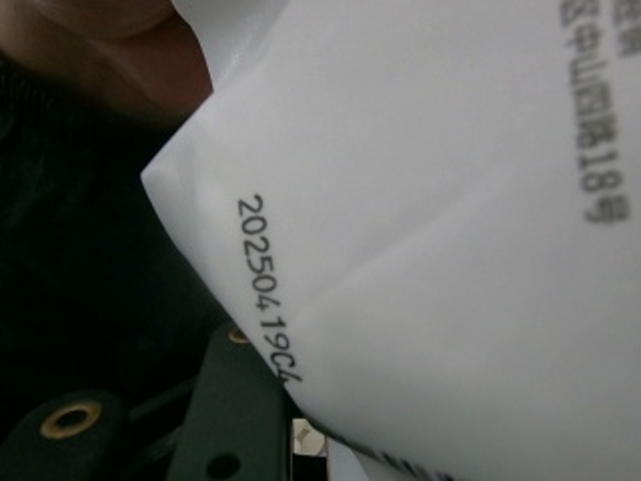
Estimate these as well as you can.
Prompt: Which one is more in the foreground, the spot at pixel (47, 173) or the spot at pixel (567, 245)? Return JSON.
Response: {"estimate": "spot at pixel (567, 245)"}

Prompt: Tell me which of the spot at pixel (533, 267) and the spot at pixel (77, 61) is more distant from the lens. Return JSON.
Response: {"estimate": "spot at pixel (77, 61)"}

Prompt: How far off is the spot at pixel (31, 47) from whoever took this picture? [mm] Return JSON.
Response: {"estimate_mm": 119}

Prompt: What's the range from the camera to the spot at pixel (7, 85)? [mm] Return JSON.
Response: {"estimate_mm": 122}

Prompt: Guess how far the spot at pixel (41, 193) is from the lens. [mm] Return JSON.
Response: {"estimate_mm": 129}

